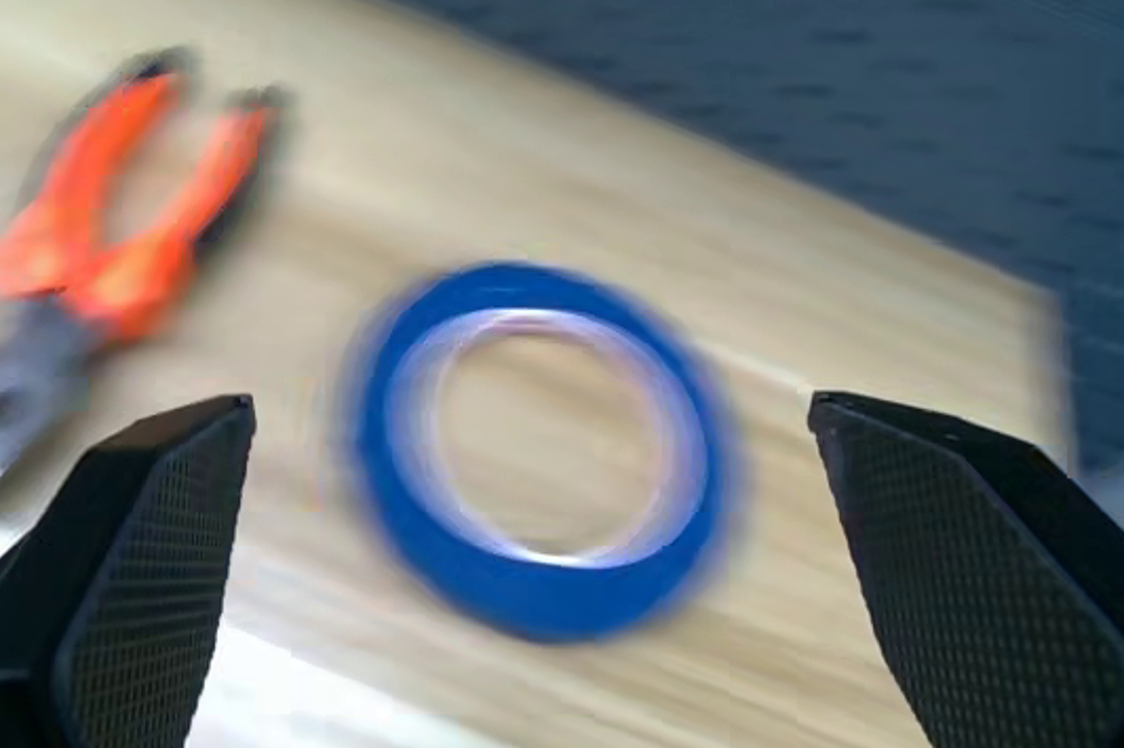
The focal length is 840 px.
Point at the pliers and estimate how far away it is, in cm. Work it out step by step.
Location: (87, 296)
Endpoints: (9, 227), (157, 328)
Size in pixels = √((157 - 9)² + (328 - 227)²) = 179 px
Actual size ≈ 4.9 cm
Depth = focal length × actual size / size in pixels = 840 × 4.9 / 179 = 23.0 cm
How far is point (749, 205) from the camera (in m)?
0.324
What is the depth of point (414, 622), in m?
0.200
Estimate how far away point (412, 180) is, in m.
0.277
